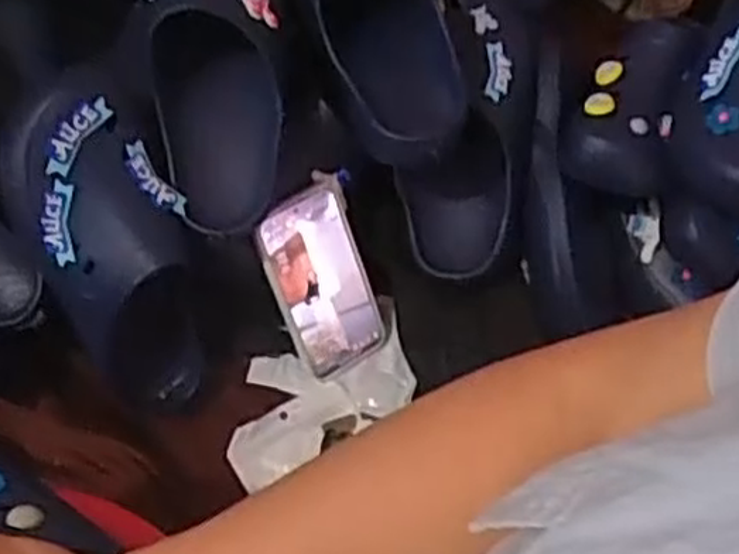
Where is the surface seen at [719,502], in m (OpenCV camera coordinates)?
(0.080, 0.051, 0.229)

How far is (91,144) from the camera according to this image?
706 millimetres

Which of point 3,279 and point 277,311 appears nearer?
point 3,279

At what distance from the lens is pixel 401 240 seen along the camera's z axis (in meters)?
0.862

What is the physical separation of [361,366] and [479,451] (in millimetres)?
497

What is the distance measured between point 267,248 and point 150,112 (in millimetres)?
150

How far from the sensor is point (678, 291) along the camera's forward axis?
0.924 m

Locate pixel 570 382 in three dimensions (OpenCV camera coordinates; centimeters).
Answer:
(8.0, 4.2, 39.8)

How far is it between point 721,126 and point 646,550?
0.611 metres

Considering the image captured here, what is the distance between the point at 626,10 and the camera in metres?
1.258

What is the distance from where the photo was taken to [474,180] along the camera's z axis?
858 mm

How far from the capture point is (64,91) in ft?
2.374

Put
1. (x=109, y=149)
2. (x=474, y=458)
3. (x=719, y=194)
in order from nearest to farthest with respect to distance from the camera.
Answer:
(x=474, y=458) < (x=109, y=149) < (x=719, y=194)

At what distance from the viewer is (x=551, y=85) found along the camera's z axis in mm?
863

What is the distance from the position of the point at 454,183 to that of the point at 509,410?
1.552 ft

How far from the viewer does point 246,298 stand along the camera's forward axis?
0.856 meters

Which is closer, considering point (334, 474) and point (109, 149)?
point (334, 474)

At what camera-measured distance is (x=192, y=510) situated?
2.745 ft

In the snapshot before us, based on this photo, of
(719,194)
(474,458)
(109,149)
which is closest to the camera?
(474,458)

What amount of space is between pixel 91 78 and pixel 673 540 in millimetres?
605

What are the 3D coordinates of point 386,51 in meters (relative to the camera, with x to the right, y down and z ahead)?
(0.013, -0.181, 0.795)

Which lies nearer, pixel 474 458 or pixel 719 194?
pixel 474 458

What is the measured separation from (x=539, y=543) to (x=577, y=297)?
637 millimetres
